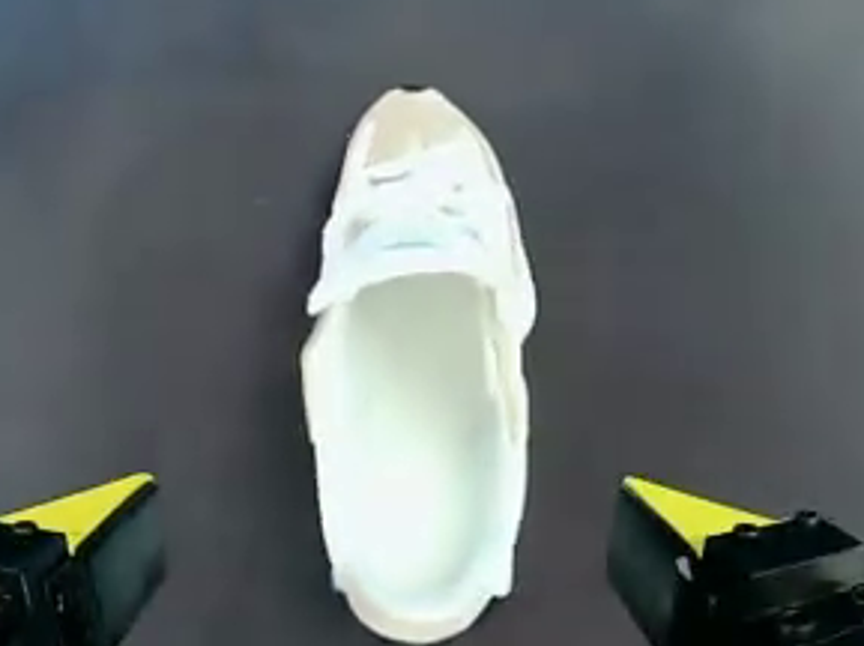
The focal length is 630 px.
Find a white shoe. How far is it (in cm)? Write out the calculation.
Pixel: (452, 405)
Opposite edges: (303, 360), (521, 371)
Apparent size = √((521 - 303)² + (371 - 360)²) = 218 px
Real size ≈ 8.8 cm
Distance from the camera = focal length × real size / apparent size = 630 × 8.8 / 218 = 25.4 cm
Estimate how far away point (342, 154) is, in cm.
40.3
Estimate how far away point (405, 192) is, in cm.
29.0
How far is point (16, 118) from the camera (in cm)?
43.7
